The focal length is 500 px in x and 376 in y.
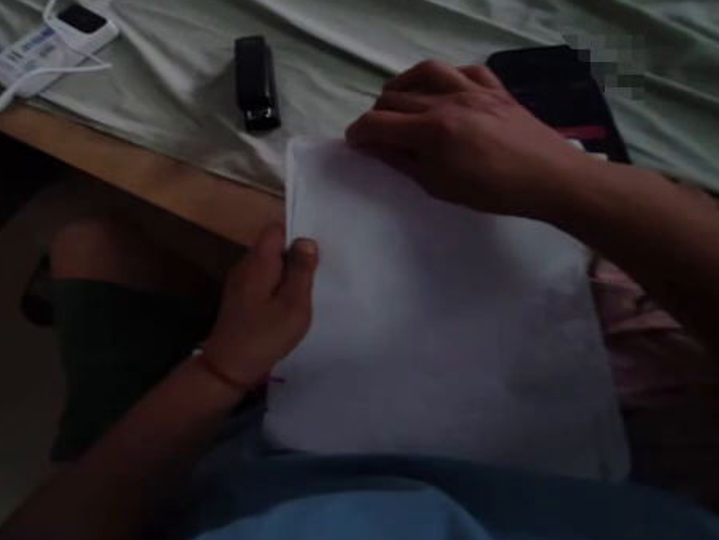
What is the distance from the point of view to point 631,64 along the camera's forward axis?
1.401 feet

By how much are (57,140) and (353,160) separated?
321mm

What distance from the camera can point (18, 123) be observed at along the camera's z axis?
1.436 ft

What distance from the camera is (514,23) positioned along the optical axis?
1.517 feet

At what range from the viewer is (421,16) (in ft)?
1.517

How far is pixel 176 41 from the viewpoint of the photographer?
45.0 centimetres

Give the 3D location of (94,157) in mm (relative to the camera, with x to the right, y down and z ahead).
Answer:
(-254, -138, 429)

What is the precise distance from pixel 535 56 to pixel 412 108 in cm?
24.7

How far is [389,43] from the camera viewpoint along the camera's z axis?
1.475 feet

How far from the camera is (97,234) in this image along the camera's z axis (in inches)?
20.14

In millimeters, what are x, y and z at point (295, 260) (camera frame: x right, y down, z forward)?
(-43, -9, 339)

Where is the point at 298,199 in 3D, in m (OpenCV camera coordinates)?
(-0.041, -0.063, 0.333)

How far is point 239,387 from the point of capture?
330 millimetres

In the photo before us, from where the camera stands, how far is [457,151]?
0.267m

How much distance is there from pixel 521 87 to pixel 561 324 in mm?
261
